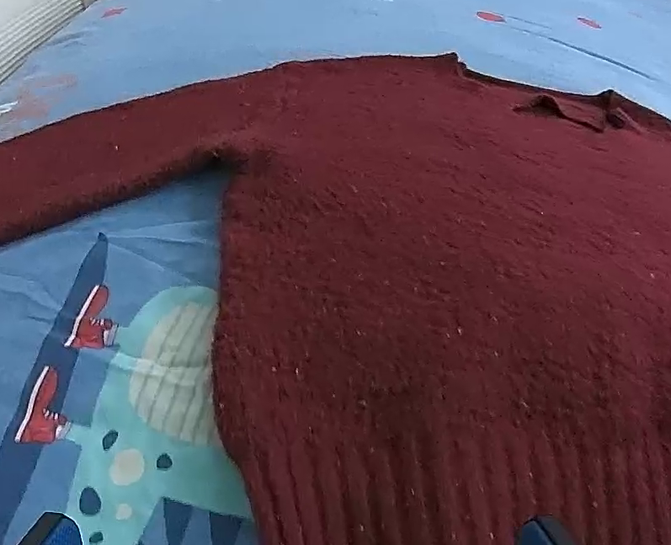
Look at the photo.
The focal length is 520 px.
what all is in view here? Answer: Sweater, printed blue fabric, gripper tips
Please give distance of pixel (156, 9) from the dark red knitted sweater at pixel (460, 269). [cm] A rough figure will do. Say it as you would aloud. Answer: sixty-one centimetres
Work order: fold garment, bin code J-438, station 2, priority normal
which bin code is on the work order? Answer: The bin code is J-438.
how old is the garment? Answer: Can't tell from a photo
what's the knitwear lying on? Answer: A blue cartoon-print sheet
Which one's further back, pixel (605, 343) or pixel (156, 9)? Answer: pixel (156, 9)
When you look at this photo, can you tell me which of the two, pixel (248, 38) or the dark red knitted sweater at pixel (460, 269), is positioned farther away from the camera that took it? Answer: pixel (248, 38)
